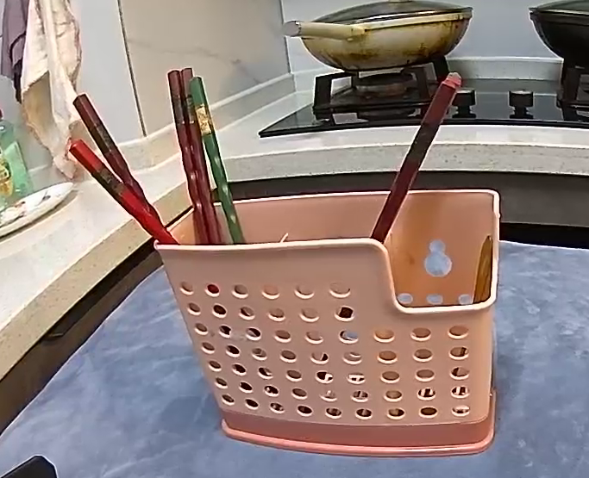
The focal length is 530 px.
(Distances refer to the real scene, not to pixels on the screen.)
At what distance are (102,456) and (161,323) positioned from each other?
0.578 feet

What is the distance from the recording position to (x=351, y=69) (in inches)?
37.88

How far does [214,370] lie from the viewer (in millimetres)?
333

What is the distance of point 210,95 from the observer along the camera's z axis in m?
1.066

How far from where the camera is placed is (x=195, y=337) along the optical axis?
0.326 meters

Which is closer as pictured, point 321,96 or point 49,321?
point 49,321

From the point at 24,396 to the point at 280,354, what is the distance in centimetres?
37.2

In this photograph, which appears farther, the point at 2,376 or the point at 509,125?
the point at 509,125

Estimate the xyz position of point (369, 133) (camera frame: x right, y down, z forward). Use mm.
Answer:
(106, -163, 806)

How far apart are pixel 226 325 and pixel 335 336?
0.066 metres

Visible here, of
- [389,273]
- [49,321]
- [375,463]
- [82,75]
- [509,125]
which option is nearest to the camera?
[389,273]

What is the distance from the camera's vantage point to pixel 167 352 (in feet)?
1.540

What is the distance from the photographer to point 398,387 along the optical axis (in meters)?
0.285

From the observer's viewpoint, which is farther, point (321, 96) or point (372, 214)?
point (321, 96)

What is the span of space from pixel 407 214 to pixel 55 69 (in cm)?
80.3

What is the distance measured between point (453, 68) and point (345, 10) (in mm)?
366

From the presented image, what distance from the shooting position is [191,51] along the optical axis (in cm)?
99.6

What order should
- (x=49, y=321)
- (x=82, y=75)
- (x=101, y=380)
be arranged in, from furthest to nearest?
(x=82, y=75) → (x=49, y=321) → (x=101, y=380)

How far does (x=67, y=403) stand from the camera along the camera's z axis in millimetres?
438

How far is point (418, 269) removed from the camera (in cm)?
31.5

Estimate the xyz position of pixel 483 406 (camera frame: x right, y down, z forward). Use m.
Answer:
(0.108, 0.096, 0.284)

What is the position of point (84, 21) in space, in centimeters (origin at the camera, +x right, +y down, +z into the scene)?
(-38.6, -39.7, 84.3)

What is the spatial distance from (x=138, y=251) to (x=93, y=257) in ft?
0.273
